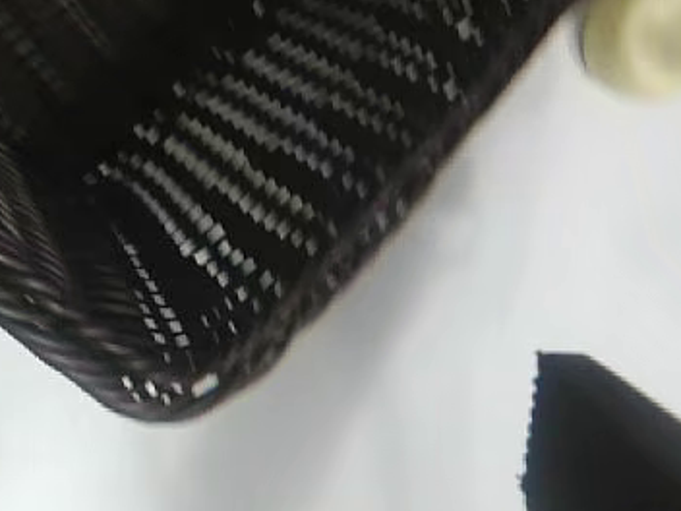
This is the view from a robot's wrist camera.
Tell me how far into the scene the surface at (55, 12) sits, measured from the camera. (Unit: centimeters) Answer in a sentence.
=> In this image, the depth of the surface at (55, 12) is roughly 33.6 centimeters.
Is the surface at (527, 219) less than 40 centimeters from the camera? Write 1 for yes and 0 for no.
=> 0
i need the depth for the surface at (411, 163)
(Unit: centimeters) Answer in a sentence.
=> The camera is separated from the surface at (411, 163) by 33.3 centimeters.
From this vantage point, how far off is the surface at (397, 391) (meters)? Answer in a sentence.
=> The depth of the surface at (397, 391) is 0.570 meters.
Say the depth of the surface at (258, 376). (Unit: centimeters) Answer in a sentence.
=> The z-distance from the camera to the surface at (258, 376) is 30.8 centimeters.
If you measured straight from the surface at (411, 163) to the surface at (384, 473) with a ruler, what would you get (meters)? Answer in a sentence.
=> The real-world distance between the surface at (411, 163) and the surface at (384, 473) is approximately 0.292 meters.
